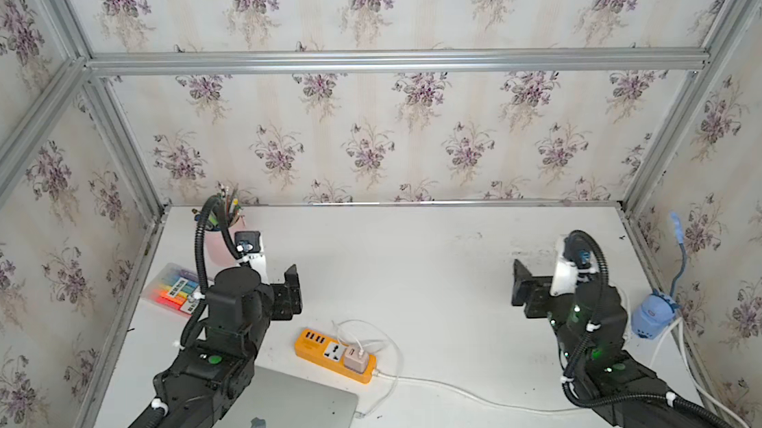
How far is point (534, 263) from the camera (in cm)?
111.6
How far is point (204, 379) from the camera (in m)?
0.57
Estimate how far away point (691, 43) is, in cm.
96.2
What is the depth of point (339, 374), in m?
0.94
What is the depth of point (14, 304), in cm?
79.5
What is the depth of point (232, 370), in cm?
59.0
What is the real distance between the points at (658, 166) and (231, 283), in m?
1.01
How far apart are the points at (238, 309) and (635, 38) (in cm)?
89.8
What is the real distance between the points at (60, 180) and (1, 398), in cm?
38.4
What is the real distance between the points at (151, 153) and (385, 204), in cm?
55.3
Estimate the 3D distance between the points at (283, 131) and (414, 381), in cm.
61.0
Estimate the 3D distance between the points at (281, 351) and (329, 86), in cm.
54.7
